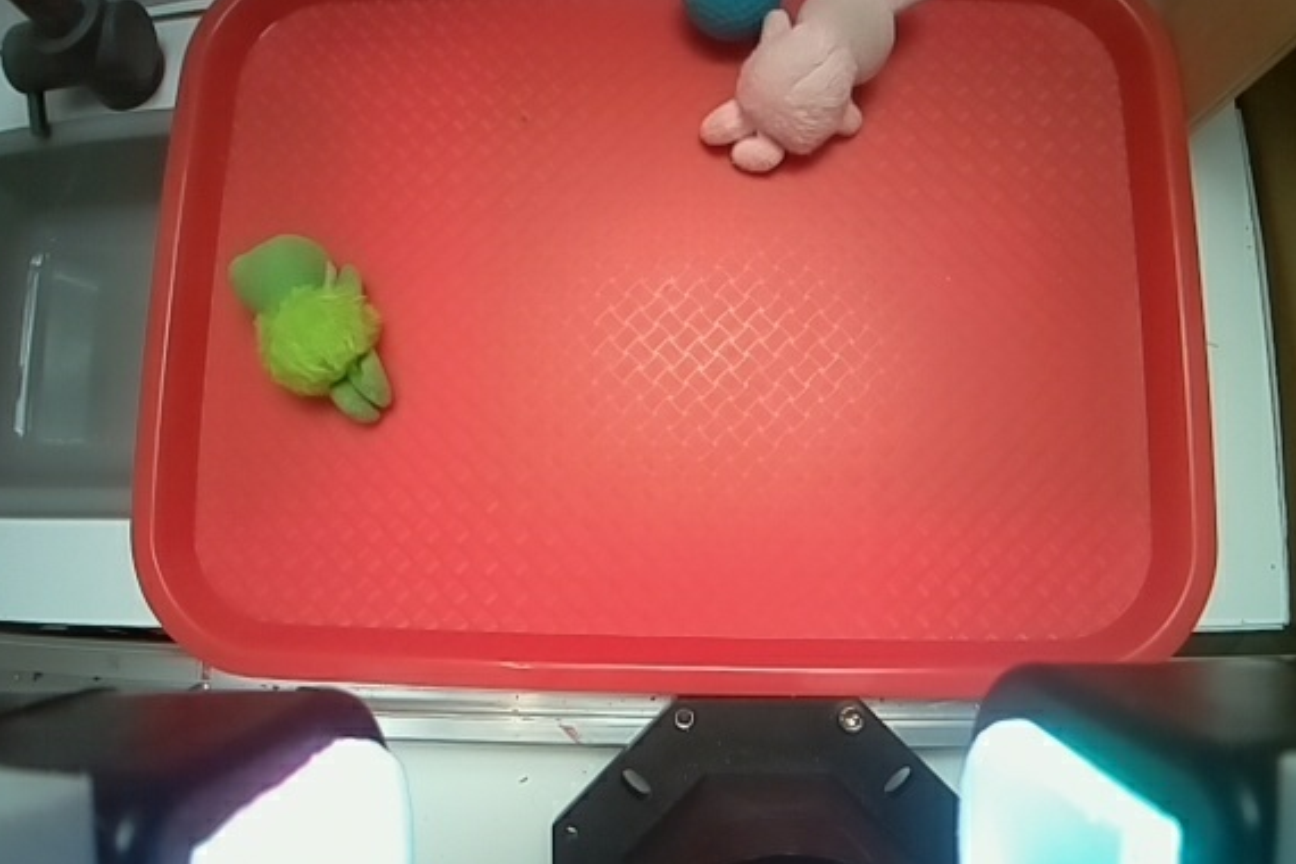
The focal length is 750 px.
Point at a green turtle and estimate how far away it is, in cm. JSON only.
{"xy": [314, 328], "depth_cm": 28.5}
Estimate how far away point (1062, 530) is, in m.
0.296
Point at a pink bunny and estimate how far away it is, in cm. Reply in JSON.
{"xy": [806, 76], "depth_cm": 28.5}
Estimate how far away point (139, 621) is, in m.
0.315
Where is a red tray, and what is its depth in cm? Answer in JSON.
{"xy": [655, 603], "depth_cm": 29.7}
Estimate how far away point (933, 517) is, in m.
0.298
